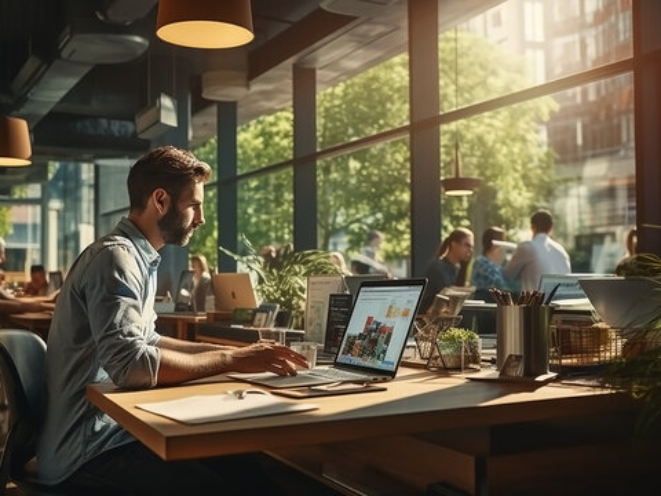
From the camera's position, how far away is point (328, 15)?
299 inches

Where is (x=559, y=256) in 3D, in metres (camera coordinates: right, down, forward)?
(2.01, 0.08, 7.50)

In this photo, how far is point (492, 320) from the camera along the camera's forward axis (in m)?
5.42

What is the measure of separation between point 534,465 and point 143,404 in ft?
3.04

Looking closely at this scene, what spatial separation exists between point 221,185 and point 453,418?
9374 millimetres

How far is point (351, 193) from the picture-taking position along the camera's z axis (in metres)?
21.2

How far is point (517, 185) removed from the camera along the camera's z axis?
21687 mm

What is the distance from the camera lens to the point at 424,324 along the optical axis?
2785mm

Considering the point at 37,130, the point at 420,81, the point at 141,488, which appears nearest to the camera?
the point at 141,488

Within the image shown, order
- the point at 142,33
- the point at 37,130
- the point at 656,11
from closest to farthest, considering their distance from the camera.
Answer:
the point at 656,11 → the point at 142,33 → the point at 37,130

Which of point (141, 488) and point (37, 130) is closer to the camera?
point (141, 488)

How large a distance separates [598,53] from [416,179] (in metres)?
18.2

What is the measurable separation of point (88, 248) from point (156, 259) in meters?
0.22

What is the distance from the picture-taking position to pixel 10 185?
16.8m

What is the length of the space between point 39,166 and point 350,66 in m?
9.62

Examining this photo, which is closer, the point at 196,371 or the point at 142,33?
the point at 196,371

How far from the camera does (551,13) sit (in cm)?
2353

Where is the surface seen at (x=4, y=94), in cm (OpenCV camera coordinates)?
(-381, -180, 986)

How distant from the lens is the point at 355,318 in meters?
2.62

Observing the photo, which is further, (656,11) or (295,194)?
(295,194)

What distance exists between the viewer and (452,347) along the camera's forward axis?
8.31ft

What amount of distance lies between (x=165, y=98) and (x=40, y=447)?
7.08 meters

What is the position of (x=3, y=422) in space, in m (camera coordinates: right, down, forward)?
(-2.61, 1.39, 6.71)
